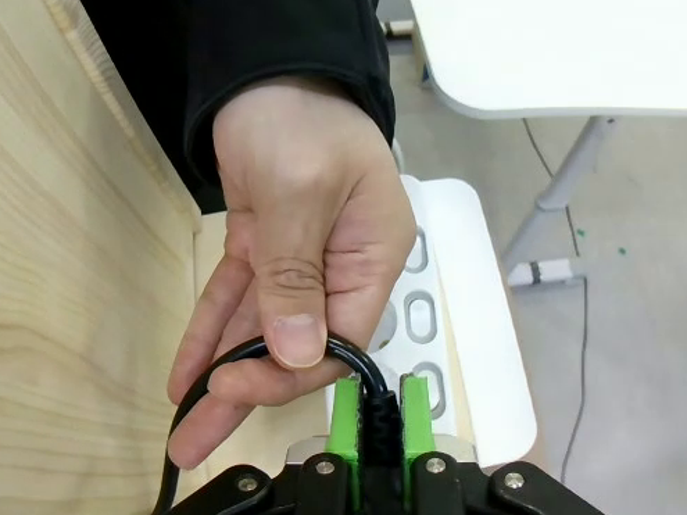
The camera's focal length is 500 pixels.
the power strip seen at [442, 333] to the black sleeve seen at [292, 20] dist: 18.0 cm.
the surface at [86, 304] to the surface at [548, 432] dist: 125.2 cm.
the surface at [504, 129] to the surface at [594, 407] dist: 90.2 cm.
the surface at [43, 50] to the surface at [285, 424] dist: 24.0 cm.
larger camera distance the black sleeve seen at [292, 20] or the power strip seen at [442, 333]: The power strip.
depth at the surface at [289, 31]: 17.5 cm.
